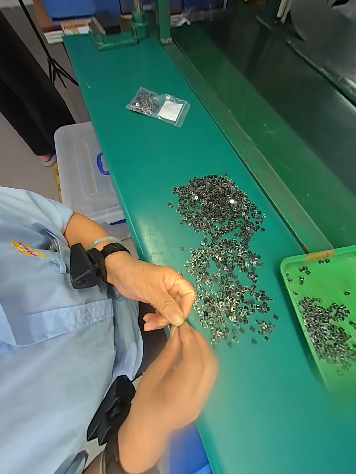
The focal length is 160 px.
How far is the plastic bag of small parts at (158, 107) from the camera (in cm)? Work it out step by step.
Endpoints: (133, 96), (186, 115)
True size ≈ 15.1 cm
Apparent size = √((186 − 133)² + (115 − 96)²) = 56 px
Distance from the camera = focal length × true size / apparent size = 160 × 15.1 / 56 = 43.1 cm
